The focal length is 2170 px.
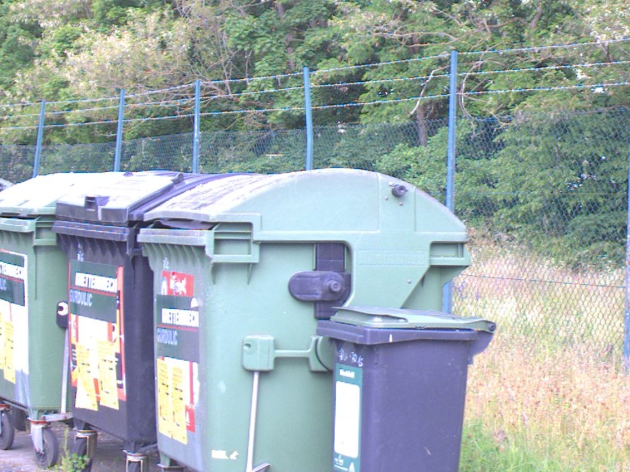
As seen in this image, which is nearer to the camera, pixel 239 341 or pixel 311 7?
pixel 239 341

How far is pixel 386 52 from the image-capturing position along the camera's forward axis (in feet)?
155

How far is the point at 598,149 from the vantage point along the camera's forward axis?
39.6 m

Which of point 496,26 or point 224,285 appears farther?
point 496,26

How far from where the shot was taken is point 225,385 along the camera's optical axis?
8011mm

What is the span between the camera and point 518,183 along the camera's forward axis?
136ft

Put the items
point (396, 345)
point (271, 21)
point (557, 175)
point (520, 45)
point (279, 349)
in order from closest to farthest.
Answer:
point (396, 345) < point (279, 349) < point (557, 175) < point (520, 45) < point (271, 21)

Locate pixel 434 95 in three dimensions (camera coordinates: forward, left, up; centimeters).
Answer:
(4612, -255, 296)

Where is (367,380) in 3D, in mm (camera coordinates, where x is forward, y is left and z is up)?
(7774, -188, -513)

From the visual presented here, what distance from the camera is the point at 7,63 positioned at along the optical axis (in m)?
74.6

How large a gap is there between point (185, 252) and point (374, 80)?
4337 centimetres

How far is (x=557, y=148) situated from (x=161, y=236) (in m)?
31.7

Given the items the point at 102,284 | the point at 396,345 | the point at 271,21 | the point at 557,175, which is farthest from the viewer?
the point at 271,21

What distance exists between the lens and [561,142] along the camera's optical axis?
42131 mm

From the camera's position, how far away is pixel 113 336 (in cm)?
971

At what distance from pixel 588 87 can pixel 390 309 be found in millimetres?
29345

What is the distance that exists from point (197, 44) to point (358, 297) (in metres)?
44.5

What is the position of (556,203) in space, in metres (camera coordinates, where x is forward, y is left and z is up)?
(39.35, -4.38, 0.59)

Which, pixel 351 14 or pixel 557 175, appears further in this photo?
pixel 351 14

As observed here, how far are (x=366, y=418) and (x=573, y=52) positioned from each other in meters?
30.9

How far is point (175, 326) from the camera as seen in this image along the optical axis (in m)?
8.90

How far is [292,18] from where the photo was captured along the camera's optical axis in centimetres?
4972

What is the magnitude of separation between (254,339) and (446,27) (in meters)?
39.3
